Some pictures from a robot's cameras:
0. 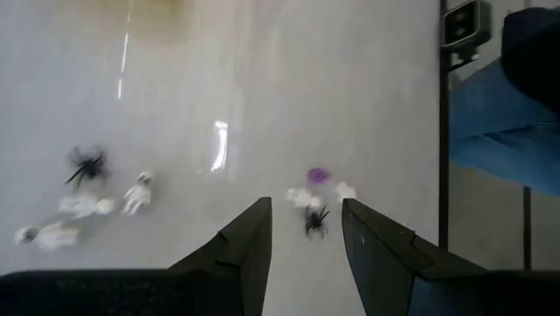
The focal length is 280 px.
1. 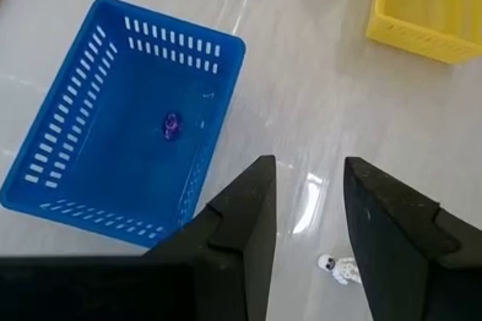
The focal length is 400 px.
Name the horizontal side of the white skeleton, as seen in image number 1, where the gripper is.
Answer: Left.
